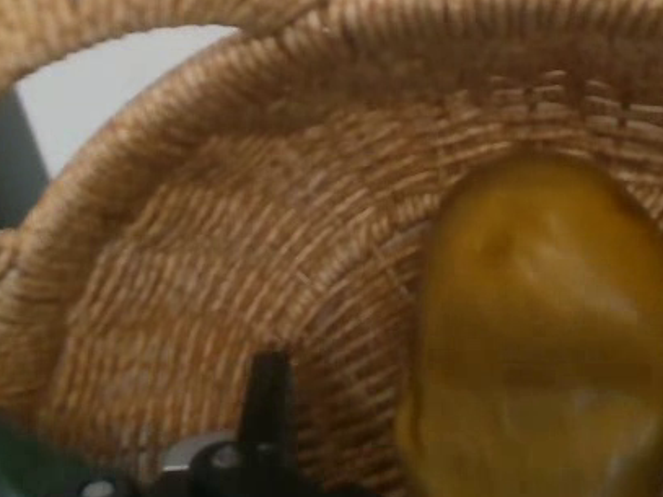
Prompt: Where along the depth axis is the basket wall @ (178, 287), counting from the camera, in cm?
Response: roughly 25.7 cm

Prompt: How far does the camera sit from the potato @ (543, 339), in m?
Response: roughly 0.197 m

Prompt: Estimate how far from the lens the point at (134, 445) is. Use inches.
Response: roughly 10.7 in

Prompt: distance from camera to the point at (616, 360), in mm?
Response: roughly 195 mm

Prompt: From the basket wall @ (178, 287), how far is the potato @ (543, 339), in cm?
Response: roughly 10.2 cm

